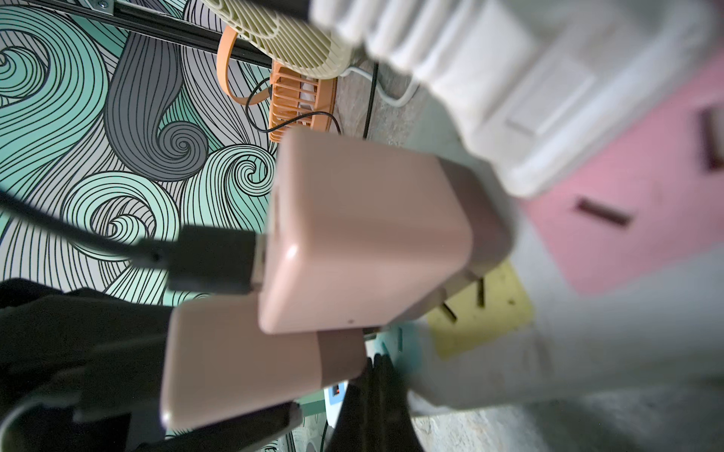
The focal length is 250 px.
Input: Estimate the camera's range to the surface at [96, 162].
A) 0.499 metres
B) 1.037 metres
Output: A
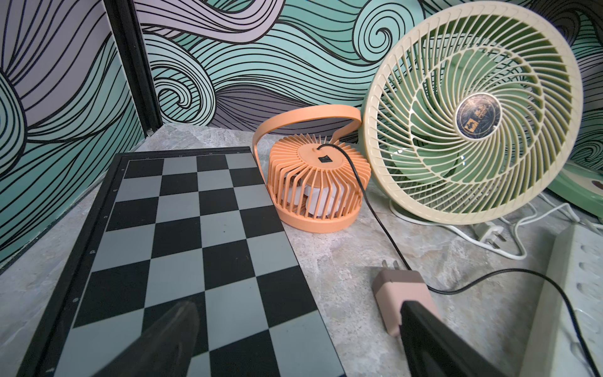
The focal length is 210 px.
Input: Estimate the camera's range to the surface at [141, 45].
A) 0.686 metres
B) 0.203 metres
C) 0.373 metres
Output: C
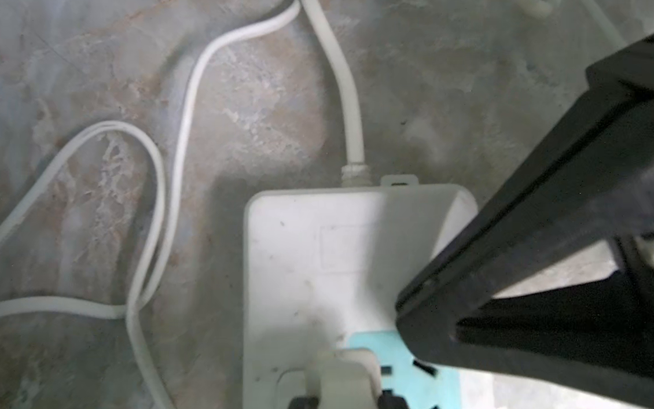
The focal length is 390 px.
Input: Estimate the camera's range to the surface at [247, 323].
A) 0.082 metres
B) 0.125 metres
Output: B
